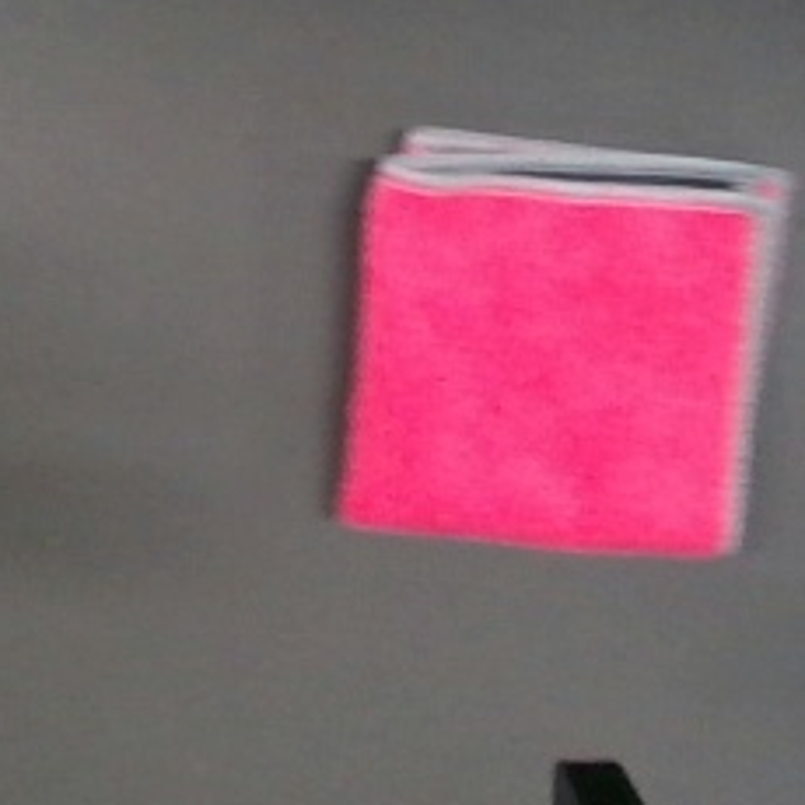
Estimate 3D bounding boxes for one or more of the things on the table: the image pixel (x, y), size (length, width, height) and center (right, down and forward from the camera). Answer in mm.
- pink folded cloth: [561, 344]; [122, 121, 16]; [46, -17, 422] mm

